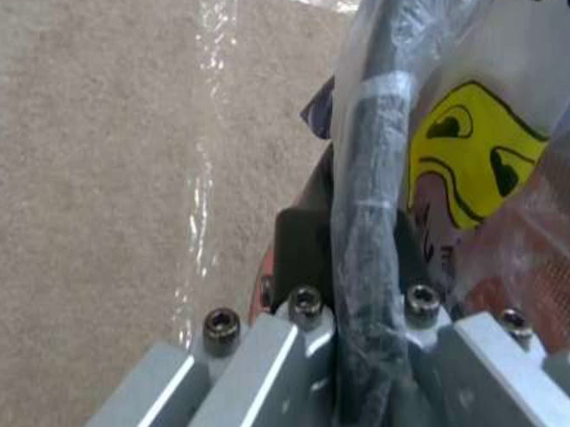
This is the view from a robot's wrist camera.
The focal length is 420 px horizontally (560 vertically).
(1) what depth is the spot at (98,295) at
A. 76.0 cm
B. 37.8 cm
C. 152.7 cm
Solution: B. 37.8 cm
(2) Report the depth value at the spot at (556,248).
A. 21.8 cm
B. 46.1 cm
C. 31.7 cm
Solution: A. 21.8 cm
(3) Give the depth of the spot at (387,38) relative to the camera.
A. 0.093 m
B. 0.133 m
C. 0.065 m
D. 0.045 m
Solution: A. 0.093 m
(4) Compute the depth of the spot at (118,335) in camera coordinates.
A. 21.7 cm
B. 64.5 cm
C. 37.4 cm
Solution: C. 37.4 cm
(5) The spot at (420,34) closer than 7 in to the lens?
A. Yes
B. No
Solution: A. Yes
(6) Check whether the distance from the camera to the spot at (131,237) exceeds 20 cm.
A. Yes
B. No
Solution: A. Yes
